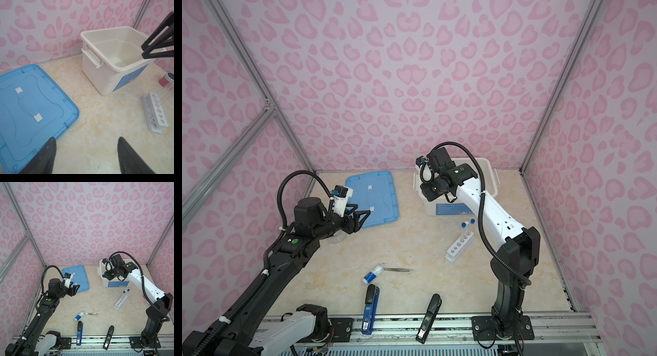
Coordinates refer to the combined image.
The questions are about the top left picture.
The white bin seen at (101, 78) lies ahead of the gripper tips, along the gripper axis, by 29.4 cm.
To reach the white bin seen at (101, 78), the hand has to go right.
